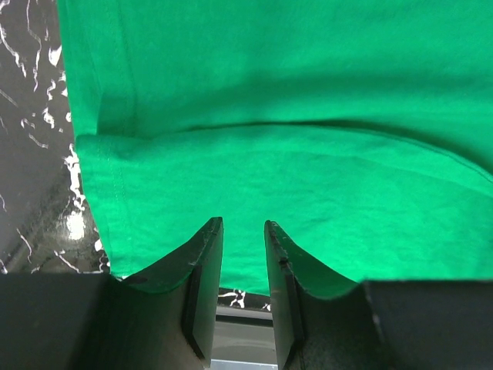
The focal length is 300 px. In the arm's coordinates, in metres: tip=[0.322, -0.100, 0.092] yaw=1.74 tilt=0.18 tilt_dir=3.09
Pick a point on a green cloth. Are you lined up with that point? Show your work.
Green cloth: at (194, 94)
Where the gripper would land: (241, 144)
Gap right in the picture ~ -0.029 m
Gap up in the picture ~ 0.037 m
Picture right, in the arm's axes = (cos(yaw), sin(yaw)) = (cos(1.74), sin(1.74)) = (-0.168, 0.986)
Picture up, in the arm's axes = (-sin(yaw), cos(yaw)) = (-0.986, -0.168)
Move = gap right * picture right + gap up * picture up = -0.029 * (-0.168, 0.986) + 0.037 * (-0.986, -0.168) = (-0.032, -0.035) m
Target = tip + move = (0.322, -0.100) + (-0.032, -0.035) = (0.290, -0.135) m
Length of the move = sqrt((-0.032)**2 + (-0.035)**2) = 0.047 m
Lined up (within 0.02 m)? 0.047 >= 0.02, so no
